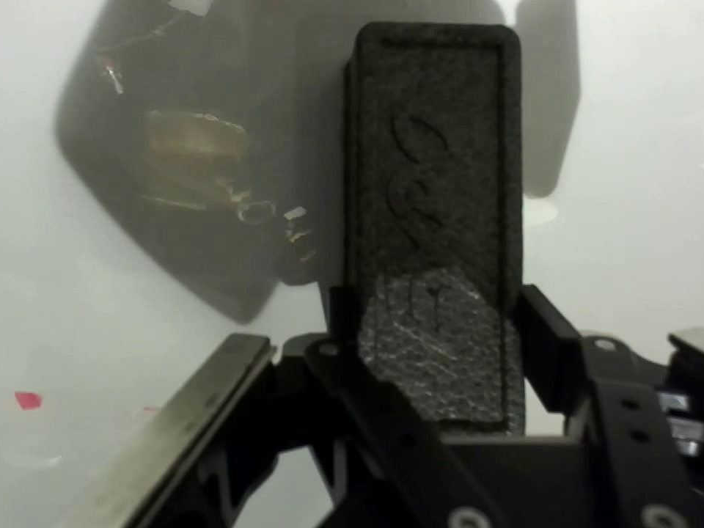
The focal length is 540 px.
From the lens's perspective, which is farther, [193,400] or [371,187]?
[371,187]

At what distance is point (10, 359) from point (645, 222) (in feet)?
0.723

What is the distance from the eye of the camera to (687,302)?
199 millimetres

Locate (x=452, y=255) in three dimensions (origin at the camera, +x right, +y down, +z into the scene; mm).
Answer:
(28, -2, 151)

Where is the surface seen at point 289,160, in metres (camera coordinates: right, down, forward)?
(-0.021, -0.034, 0.175)

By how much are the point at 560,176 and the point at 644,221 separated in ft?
0.119

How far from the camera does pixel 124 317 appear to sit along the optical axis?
0.580 ft

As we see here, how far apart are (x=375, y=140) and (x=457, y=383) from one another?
72 mm

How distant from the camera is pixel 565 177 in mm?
185

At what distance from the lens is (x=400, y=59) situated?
15.0cm

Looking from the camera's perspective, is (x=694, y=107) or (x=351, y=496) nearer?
(x=351, y=496)

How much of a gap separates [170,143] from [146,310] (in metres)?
0.055

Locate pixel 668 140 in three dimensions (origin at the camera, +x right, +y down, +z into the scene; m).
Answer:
(0.109, -0.043, 0.187)

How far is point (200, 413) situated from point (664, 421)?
0.269 ft

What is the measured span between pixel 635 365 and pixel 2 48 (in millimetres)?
189

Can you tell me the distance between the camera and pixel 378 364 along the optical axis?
149mm

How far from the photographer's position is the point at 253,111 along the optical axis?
0.171 m

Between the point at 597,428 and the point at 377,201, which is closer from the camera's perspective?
the point at 597,428

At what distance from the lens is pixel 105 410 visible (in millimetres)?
182

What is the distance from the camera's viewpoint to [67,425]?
181 mm

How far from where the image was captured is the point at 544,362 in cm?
14.3
